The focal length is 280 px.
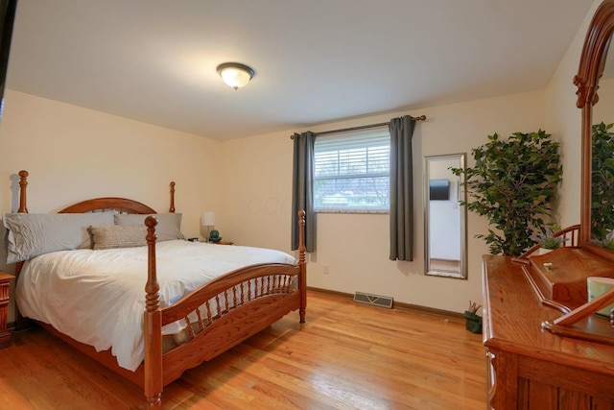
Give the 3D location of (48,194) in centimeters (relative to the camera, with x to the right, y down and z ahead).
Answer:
(-278, -11, 300)

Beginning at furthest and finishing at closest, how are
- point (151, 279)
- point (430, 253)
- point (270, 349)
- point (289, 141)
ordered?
1. point (289, 141)
2. point (430, 253)
3. point (270, 349)
4. point (151, 279)

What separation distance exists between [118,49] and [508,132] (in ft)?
11.7

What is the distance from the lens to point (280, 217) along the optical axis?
4285mm

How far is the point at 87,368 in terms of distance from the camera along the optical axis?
2.14m

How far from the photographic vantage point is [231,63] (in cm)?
225

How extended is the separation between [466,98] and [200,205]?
13.2 feet

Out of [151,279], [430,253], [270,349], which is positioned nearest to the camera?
[151,279]

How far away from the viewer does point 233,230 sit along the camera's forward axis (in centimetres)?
482

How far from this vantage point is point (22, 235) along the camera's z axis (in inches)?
100

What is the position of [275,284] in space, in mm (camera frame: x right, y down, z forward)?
(-295, 754, 2646)

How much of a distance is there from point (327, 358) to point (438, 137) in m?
2.58

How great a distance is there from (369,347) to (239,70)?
260cm

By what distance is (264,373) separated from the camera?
6.77 feet

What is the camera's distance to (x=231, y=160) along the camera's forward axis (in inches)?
192

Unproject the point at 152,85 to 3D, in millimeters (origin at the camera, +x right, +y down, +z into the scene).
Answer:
(-1485, -1140, 2678)

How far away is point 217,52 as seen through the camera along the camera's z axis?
6.88 feet

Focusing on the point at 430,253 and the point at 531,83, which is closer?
the point at 531,83

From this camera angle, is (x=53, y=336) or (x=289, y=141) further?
(x=289, y=141)

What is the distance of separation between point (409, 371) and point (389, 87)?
8.09 feet

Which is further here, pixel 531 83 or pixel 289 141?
pixel 289 141

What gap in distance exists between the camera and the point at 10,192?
108 inches

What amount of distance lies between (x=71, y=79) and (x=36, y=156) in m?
1.02
